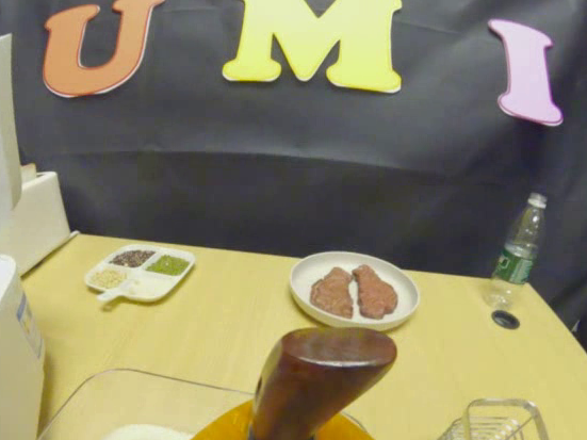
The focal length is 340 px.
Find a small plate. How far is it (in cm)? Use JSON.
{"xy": [313, 265], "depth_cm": 57.9}
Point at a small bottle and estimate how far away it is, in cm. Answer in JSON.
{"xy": [526, 231], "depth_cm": 43.7}
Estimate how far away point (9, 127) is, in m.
0.229
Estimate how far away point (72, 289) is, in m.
0.487
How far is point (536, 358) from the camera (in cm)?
37.8
